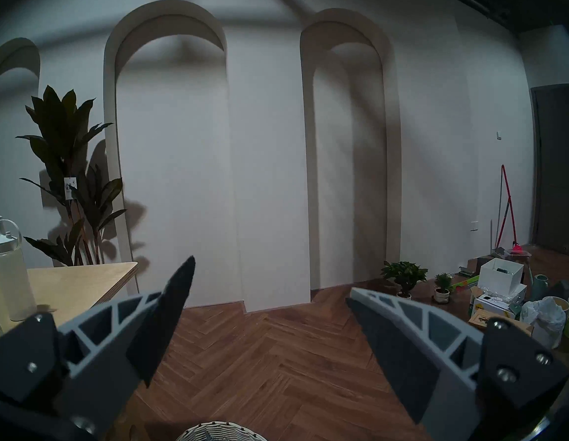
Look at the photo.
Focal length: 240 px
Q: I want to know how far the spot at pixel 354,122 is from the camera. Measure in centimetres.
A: Maybe 194.3 cm.
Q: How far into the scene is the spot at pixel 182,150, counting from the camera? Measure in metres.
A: It's roughly 1.642 m from the lens.
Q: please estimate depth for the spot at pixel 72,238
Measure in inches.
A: Estimated at 45.8 in.
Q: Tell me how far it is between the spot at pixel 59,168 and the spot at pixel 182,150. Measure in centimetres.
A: About 77.5 cm, straight-line.
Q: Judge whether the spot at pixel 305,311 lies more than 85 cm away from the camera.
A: Yes.
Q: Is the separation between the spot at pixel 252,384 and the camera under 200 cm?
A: Yes.
